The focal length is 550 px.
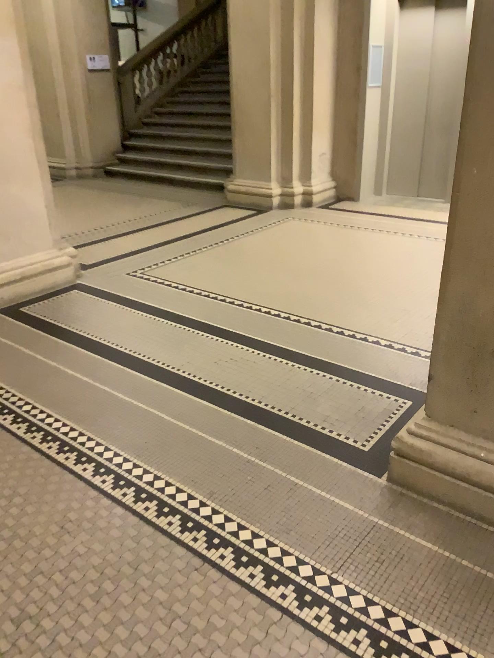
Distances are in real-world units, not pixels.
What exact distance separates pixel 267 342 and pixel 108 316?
115 cm

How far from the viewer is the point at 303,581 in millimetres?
1726

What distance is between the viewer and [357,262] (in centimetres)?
441

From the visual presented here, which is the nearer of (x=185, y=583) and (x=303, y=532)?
(x=185, y=583)

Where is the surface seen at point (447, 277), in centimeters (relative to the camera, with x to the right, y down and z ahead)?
(65, -14, 177)

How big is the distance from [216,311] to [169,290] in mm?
506

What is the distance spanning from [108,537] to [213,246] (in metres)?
3.17

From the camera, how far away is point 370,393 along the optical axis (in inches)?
106

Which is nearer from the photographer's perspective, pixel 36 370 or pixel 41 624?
pixel 41 624

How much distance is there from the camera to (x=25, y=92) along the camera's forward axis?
390 centimetres

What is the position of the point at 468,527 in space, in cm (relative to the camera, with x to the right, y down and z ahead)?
(78, 72, 191)

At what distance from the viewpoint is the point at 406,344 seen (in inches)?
126

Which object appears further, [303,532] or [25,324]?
[25,324]

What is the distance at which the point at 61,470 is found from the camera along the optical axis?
2.25 m

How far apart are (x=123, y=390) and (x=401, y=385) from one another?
1419 mm

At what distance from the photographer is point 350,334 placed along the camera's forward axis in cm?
336

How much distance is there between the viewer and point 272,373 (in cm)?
296

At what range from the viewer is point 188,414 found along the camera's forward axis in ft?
8.65

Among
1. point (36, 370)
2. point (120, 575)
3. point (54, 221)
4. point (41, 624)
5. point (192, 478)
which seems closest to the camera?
point (41, 624)

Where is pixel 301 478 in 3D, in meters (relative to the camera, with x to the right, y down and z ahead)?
(0.22, 0.62, 2.18)

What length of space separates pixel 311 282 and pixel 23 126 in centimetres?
235

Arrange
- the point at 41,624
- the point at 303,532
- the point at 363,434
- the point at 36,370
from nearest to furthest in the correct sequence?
the point at 41,624 → the point at 303,532 → the point at 363,434 → the point at 36,370

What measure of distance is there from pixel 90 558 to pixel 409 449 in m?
1.20
